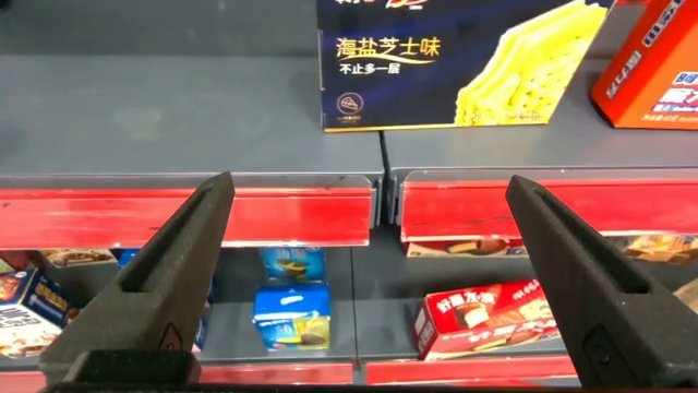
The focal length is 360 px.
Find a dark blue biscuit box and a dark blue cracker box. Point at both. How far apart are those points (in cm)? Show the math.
Dark blue biscuit box: at (37, 310), depth ≈ 42.6 cm
Dark blue cracker box: at (291, 307), depth ≈ 45.0 cm
Difference across the image ≈ 30.4 cm
Depth difference = 45.0 - 42.6 = 2.4 cm
Total distance = sqrt(difference across the image^2 + depth difference^2) = sqrt(30.4^2 + 2.4^2) = 30.5 cm
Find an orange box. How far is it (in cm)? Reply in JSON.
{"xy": [646, 87], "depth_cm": 22.3}
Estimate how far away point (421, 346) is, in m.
0.514
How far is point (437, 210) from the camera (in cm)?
21.8
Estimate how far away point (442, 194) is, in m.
0.214
